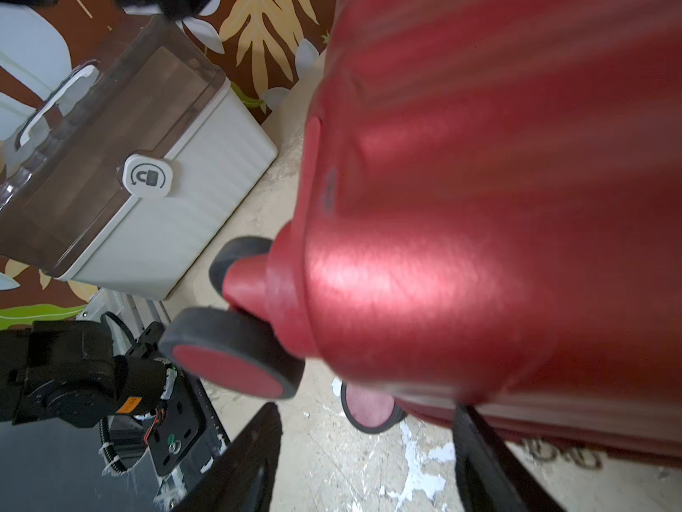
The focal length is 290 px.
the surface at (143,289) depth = 46.5 cm
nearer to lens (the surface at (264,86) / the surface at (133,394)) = the surface at (133,394)
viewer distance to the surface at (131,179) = 37.4 cm
